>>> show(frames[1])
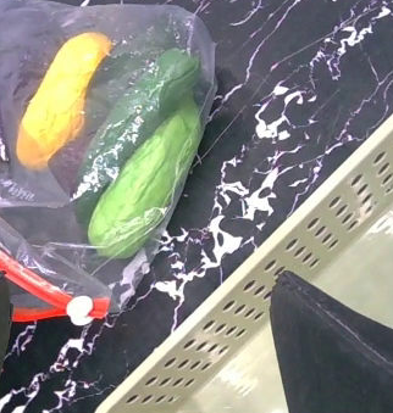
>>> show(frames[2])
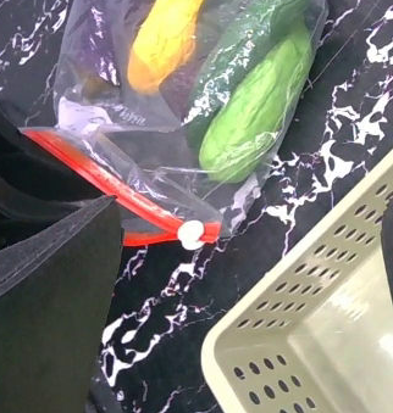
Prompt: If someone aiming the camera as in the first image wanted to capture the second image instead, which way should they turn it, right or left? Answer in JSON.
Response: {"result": "left"}

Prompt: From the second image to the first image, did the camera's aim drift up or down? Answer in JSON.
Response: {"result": "up"}

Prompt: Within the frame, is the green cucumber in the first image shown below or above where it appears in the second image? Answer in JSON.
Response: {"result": "below"}

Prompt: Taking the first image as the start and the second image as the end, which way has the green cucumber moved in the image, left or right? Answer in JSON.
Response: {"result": "right"}

